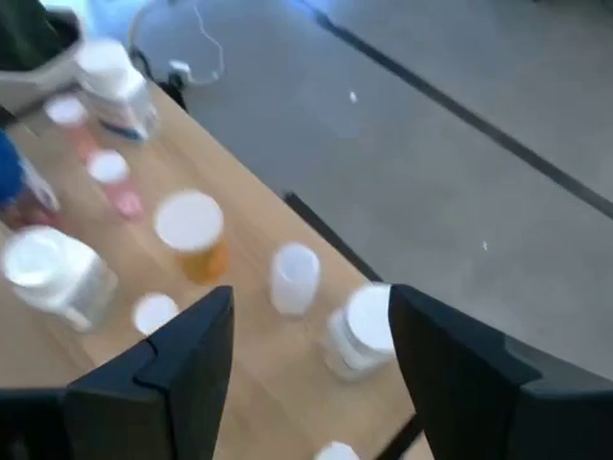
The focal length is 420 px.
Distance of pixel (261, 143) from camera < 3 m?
yep
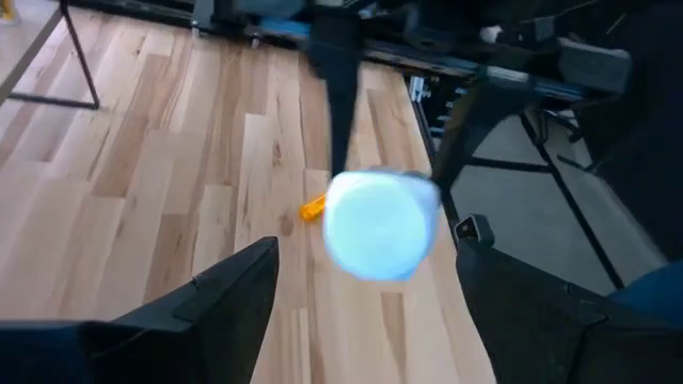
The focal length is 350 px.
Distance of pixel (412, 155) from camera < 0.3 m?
nope
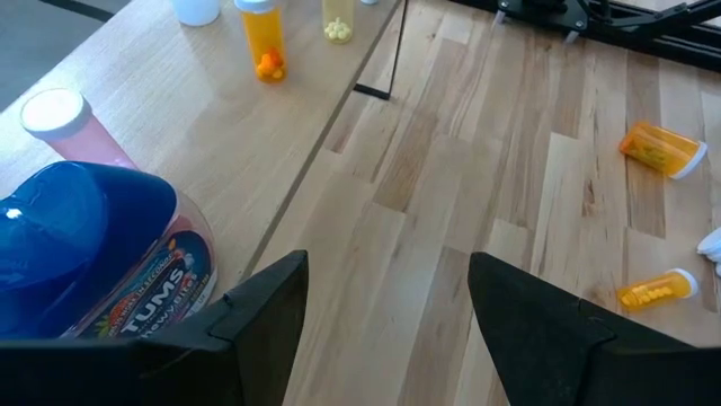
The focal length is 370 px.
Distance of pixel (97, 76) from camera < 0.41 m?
yep
